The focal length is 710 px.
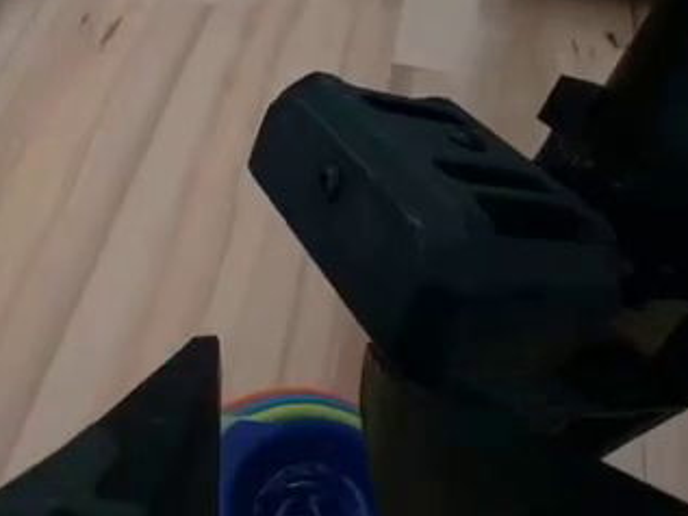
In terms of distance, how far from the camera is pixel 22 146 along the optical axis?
1.121 ft

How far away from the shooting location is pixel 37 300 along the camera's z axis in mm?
295

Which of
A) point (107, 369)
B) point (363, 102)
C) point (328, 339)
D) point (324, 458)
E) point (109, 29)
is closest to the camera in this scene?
point (363, 102)

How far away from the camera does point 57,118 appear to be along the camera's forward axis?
355mm

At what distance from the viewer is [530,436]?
7.6 centimetres

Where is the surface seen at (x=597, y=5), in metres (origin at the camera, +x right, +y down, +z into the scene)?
(0.158, -0.160, 0.469)

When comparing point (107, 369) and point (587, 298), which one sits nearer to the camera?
point (587, 298)

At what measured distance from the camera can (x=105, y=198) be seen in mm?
332

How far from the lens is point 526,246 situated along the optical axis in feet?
0.299

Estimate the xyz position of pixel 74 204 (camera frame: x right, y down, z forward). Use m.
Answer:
(-0.131, -0.026, 0.326)

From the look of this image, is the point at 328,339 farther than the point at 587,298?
Yes

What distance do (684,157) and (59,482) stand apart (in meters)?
0.117

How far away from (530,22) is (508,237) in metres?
0.399

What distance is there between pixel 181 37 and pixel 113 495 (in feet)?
1.259

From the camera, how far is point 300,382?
29.4cm

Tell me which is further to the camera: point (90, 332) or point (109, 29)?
point (109, 29)

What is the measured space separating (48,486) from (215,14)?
40.2 centimetres

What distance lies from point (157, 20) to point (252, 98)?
0.087m

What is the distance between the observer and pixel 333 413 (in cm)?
21.5

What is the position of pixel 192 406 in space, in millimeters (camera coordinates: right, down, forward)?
(-17, 17, 77)

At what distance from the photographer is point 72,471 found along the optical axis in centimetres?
6.1

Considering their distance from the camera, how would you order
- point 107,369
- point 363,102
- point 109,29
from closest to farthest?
point 363,102, point 107,369, point 109,29

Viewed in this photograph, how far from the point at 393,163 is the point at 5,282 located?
0.258 metres
